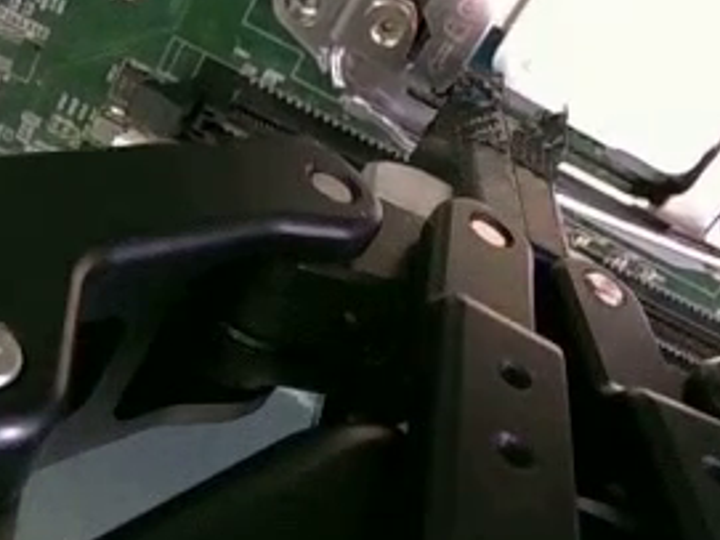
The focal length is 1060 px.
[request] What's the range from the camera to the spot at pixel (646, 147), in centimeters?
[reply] 16.5 cm
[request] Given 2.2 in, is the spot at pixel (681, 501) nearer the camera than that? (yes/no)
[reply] no
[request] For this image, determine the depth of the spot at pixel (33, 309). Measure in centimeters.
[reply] 7.9 cm
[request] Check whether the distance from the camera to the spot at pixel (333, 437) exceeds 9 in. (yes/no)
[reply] no
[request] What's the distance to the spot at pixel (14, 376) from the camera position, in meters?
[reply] 0.073 m
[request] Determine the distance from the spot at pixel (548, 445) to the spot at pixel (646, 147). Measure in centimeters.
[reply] 9.2 cm
